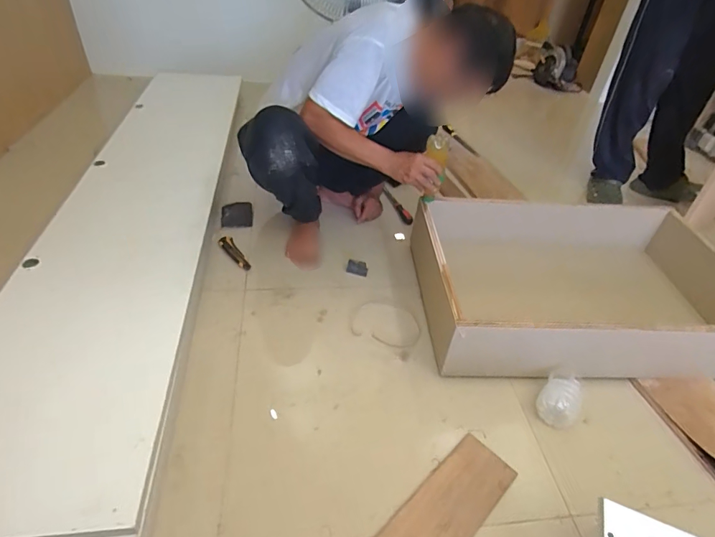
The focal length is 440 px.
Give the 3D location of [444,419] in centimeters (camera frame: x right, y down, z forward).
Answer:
(18.1, 31.3, 90.5)

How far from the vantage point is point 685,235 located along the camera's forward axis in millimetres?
1252

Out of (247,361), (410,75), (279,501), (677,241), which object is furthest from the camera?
(677,241)

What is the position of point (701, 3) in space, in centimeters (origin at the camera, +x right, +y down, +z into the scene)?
(97.2, -74.8, 123.6)

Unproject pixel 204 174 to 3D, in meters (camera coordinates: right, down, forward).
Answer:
(-0.530, -0.324, 1.511)

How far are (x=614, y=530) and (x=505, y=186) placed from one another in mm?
1456

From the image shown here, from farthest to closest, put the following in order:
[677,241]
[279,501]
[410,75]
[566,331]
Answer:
[677,241], [410,75], [566,331], [279,501]

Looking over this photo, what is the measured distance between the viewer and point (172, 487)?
0.763 metres

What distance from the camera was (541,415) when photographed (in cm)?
91.4

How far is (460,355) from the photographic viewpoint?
91.9 centimetres

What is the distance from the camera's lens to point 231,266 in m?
1.207

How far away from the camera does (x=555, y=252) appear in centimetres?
133.2

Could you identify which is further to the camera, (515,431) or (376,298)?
(376,298)

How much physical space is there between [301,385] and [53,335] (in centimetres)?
72.9

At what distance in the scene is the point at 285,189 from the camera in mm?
1093

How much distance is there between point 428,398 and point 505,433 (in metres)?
0.166

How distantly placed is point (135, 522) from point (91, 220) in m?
1.043

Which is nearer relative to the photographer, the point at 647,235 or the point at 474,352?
the point at 474,352

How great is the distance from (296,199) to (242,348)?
1.351ft

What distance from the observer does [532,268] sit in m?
1.304

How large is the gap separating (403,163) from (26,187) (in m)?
1.348

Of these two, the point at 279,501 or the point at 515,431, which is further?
the point at 515,431

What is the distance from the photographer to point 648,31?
4.406 feet
